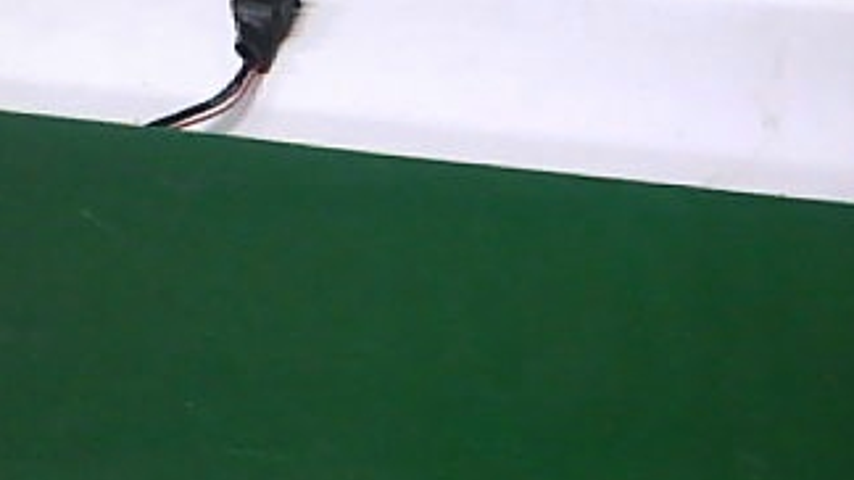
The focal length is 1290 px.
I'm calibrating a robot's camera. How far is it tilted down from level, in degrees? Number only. 52
